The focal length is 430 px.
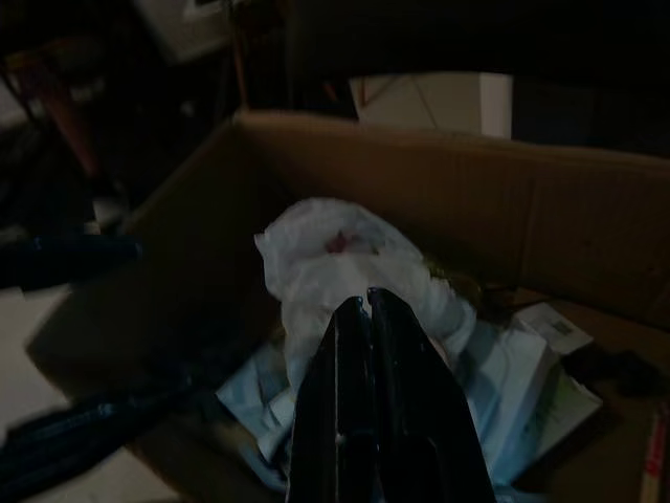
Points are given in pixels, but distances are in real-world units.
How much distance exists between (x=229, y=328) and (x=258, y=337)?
0.103 feet

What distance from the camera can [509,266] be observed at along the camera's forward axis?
38.9 centimetres

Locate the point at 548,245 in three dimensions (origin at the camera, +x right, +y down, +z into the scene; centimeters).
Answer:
(17.1, 0.1, 34.5)

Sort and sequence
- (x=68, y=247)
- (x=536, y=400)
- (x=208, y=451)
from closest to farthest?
(x=68, y=247) < (x=536, y=400) < (x=208, y=451)

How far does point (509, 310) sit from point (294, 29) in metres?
0.36

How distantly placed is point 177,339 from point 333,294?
198 millimetres

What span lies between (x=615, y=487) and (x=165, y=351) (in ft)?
1.28

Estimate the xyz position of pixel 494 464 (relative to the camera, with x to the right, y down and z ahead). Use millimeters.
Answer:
(101, 142, 273)

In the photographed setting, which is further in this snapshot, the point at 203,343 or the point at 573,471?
the point at 203,343

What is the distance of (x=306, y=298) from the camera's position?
1.111 feet

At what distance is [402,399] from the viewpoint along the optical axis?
0.07 meters

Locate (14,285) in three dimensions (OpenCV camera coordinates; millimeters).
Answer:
(-132, 17, 172)

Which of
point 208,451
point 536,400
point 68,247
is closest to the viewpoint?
point 68,247

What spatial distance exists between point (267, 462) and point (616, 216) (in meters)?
0.33

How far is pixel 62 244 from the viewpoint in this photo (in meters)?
0.17

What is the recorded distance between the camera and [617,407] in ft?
1.04

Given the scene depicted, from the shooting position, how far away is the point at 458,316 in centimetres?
31.0

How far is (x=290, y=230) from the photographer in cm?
36.6

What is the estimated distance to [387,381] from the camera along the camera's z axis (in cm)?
7.4

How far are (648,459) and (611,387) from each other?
49mm

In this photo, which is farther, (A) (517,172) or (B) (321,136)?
(B) (321,136)

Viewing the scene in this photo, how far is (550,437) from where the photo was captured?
296mm
